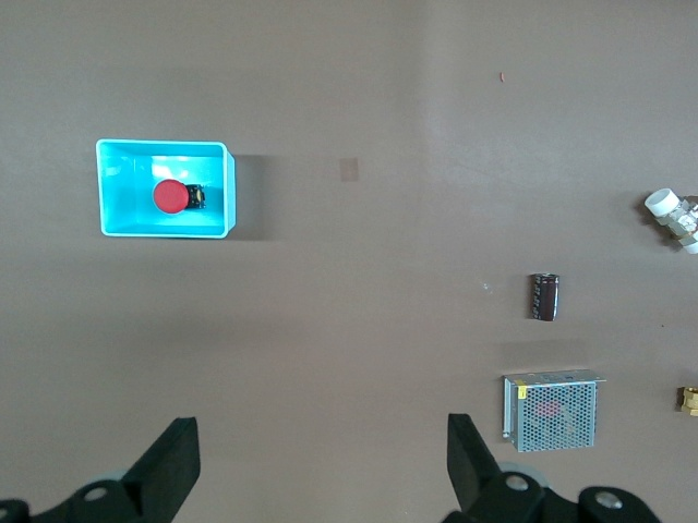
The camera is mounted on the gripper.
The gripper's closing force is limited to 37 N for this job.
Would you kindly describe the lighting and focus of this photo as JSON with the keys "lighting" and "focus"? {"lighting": "even, with soft shadows", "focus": "mostly sharp"}
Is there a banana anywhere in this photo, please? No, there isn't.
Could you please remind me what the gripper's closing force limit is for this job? The gripper's closing force limit is 37 N.
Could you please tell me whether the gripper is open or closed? The gripper is open, with its two black fingers spread well apart.
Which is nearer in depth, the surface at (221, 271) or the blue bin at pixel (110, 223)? the blue bin at pixel (110, 223)
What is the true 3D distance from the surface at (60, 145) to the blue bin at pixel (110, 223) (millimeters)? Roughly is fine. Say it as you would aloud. one hundred forty-five millimetres
